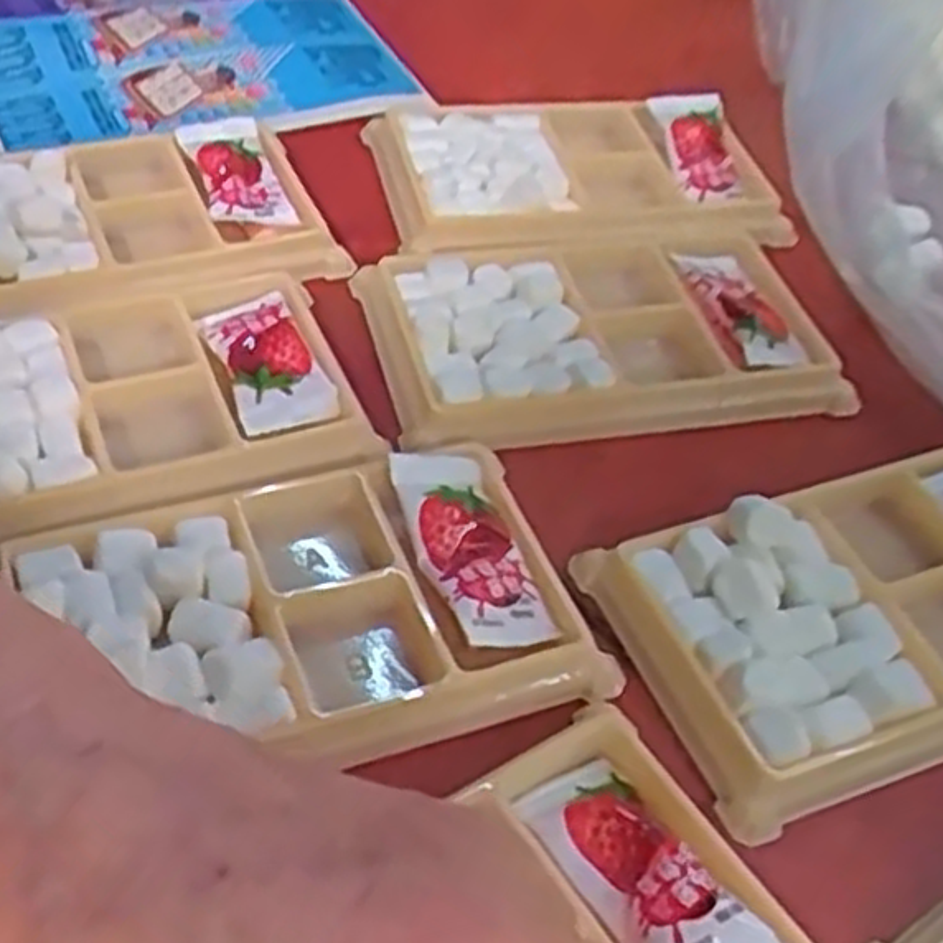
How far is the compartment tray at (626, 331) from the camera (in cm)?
34.1
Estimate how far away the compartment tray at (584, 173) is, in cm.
39.4
